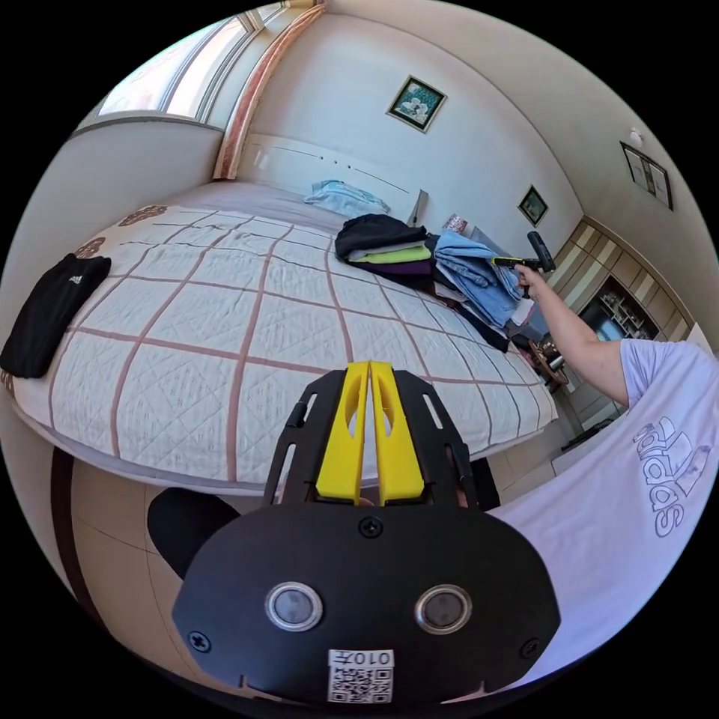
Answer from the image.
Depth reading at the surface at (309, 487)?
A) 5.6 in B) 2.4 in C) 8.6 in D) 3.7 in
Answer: B
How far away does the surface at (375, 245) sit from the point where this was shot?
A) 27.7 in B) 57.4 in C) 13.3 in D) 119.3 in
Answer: A
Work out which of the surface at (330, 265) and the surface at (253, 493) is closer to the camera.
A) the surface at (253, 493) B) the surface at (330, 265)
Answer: A
